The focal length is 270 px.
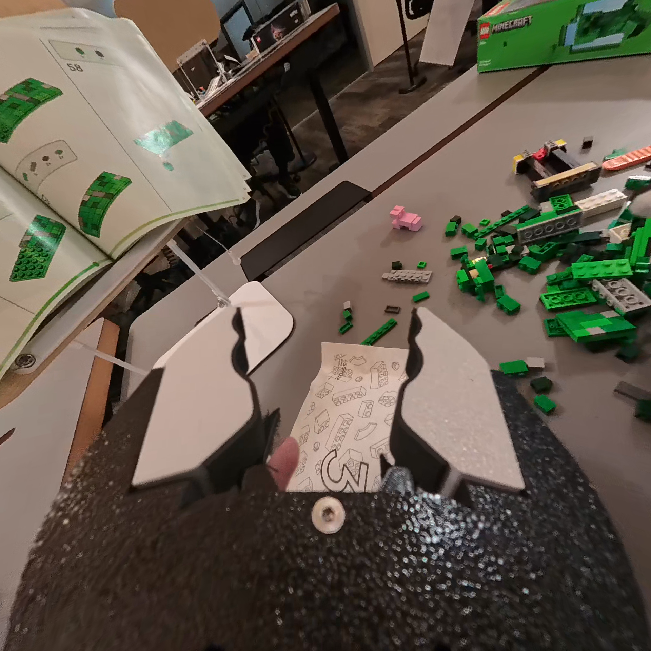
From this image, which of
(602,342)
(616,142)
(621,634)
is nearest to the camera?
(621,634)

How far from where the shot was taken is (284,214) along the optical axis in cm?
55.2

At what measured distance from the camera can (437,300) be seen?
11.24 inches

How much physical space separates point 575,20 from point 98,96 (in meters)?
0.611

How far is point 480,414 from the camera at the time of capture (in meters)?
0.073

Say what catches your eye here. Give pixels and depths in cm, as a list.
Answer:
- grey plate [407, 276]: 31.2 cm
- green box [563, 32]: 40.0 cm

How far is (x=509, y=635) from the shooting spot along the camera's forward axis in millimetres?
38

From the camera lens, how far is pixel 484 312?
0.841ft

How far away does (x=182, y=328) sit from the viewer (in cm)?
47.3

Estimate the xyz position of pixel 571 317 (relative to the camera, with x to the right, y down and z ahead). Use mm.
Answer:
(193, -7, 214)

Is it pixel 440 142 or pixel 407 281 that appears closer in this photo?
pixel 407 281

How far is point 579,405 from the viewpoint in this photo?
189 millimetres

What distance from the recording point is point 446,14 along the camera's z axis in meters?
1.949

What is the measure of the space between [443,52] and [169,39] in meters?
2.055

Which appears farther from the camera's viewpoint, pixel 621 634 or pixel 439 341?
pixel 439 341

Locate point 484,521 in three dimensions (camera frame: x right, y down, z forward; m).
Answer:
(0.029, 0.035, 0.049)

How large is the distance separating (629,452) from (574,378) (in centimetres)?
5.1

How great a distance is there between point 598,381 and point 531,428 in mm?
185
